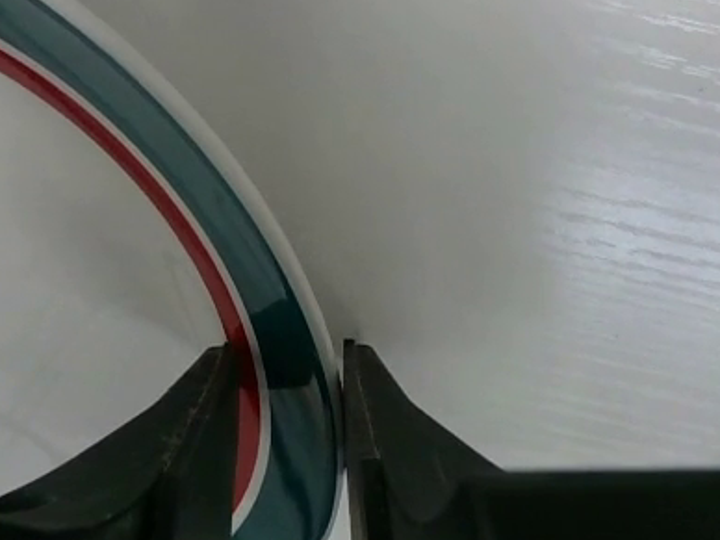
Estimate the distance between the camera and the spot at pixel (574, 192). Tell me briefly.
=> About 12.4 centimetres.
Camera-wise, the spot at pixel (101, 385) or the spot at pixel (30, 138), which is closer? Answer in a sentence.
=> I'd say the spot at pixel (30, 138).
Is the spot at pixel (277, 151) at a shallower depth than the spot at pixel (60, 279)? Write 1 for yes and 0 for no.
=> 1
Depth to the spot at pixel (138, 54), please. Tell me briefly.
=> About 12.1 centimetres from the camera.
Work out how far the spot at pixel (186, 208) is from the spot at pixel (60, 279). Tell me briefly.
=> Roughly 3.8 centimetres in a straight line.
